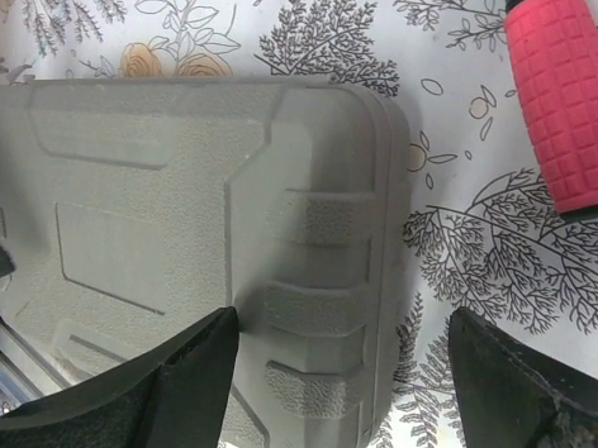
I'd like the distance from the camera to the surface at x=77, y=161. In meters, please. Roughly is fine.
0.19 m.

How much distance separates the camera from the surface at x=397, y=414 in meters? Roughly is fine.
0.18 m.

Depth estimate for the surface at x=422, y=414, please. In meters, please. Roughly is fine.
0.17 m.

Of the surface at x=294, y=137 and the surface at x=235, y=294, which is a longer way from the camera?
The surface at x=235, y=294.

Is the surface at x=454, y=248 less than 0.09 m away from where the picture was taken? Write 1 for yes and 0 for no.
0

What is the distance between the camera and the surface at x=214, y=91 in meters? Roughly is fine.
0.15 m.

